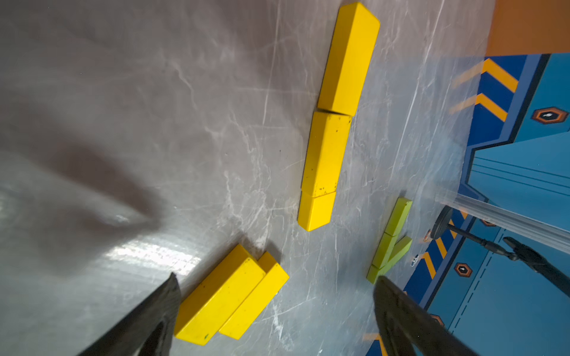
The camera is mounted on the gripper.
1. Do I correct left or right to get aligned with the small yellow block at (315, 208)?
right
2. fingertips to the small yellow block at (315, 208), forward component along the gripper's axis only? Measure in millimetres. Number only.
71
